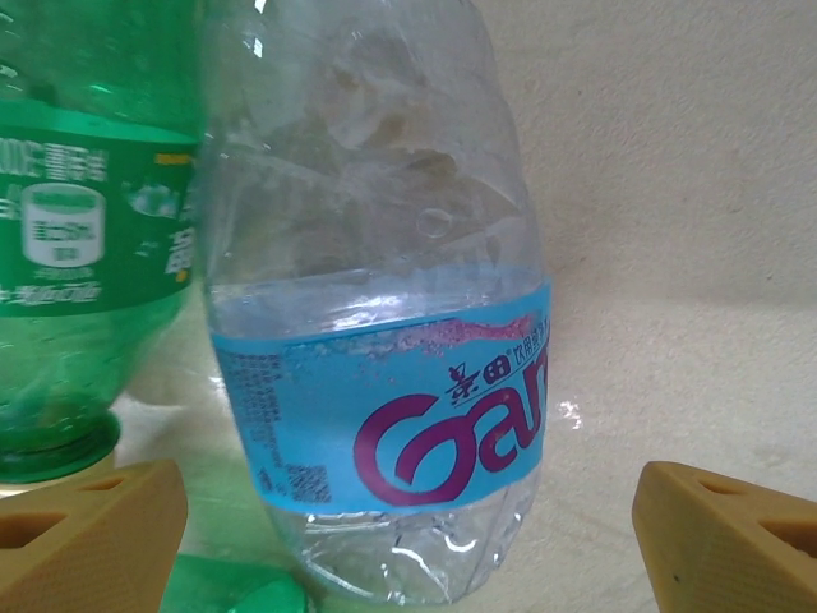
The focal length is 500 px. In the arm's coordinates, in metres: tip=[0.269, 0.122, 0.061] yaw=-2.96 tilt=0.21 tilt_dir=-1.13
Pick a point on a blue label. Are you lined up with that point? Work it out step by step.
Blue label: pixel (415, 415)
Where the gripper would land: (409, 484)
Error right in the picture ≈ 0.002 m
Error up in the picture ≈ 0.014 m
Picture right, in the arm's axes = (cos(yaw), sin(yaw)) = (cos(-2.96), sin(-2.96)) = (-0.984, -0.181)
Picture up, in the arm's axes = (-sin(yaw), cos(yaw)) = (0.181, -0.984)
Move = error right · picture right + error up · picture up = 0.002 · (-0.984, -0.181) + 0.014 · (0.181, -0.984) = (0.001, -0.014) m
New position = tip + move = (0.269, 0.122) + (0.001, -0.014) = (0.270, 0.108) m
Length of the move = √(0.001² + (-0.014)²) = 0.014 m
Lined up (within 0.02 m)? 0.014 < 0.02, so yes
